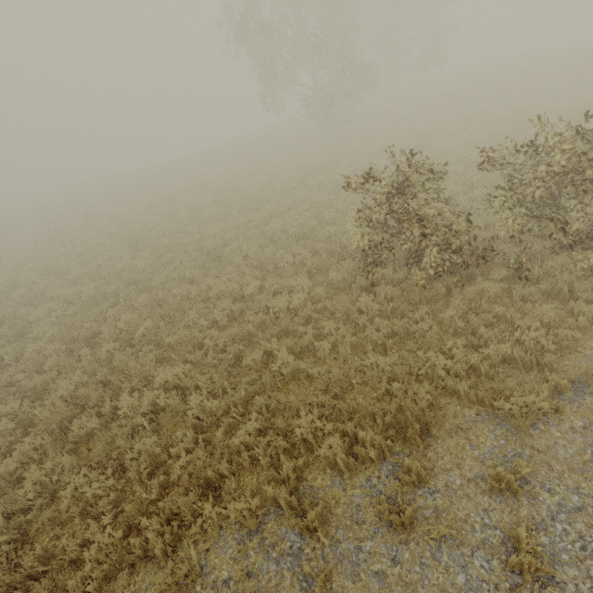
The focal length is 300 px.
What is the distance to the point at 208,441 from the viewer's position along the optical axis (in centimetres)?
539

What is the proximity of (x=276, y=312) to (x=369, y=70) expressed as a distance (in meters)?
24.6

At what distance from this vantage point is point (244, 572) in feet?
11.9

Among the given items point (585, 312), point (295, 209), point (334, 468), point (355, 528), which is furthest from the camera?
point (295, 209)

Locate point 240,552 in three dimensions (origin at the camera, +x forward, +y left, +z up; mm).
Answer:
(3717, 703, -3212)

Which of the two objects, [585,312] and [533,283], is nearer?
[585,312]

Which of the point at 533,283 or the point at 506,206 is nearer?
the point at 506,206

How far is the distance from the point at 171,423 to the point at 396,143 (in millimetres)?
18022

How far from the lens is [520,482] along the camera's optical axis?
3.64 metres

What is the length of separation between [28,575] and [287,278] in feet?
23.7

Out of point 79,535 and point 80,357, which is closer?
point 79,535

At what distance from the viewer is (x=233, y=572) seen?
3596 mm

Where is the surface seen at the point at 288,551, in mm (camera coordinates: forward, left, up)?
(3693, 98, -3180)

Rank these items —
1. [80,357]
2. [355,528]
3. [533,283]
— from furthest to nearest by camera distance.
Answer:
[80,357] → [533,283] → [355,528]

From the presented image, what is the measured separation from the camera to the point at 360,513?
381 centimetres

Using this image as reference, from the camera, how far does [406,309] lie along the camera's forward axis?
248 inches

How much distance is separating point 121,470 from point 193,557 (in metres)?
2.32

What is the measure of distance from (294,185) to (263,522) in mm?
14673

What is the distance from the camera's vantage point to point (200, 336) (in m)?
7.50

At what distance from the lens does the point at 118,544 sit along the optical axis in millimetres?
4152

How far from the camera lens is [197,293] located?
925 cm

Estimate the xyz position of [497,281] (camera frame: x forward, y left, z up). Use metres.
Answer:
(6.55, -4.43, 0.34)
